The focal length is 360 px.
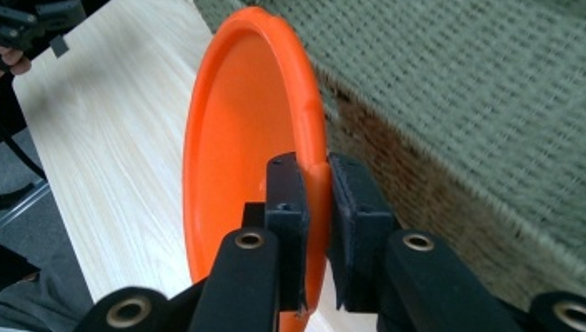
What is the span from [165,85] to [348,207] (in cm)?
38.5

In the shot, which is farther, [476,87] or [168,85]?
[168,85]

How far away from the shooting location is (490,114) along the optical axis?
295 millimetres

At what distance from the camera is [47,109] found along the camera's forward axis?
0.454 metres

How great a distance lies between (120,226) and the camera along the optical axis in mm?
344

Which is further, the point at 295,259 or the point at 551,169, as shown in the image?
the point at 551,169

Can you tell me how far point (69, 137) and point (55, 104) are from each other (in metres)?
0.072

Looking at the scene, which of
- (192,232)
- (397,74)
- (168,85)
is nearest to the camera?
(192,232)

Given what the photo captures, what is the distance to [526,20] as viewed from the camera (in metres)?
0.322

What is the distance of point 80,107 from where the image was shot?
17.20 inches

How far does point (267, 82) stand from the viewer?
179 millimetres

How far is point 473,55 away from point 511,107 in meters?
0.060

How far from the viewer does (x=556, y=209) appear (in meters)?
0.253

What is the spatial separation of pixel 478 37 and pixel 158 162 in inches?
12.84

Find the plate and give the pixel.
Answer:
[252,130]

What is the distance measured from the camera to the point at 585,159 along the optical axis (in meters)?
0.263

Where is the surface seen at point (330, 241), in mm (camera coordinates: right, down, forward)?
(9, 18, 91)

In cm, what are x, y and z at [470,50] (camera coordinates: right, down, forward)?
(15.7, -10.2, 32.4)
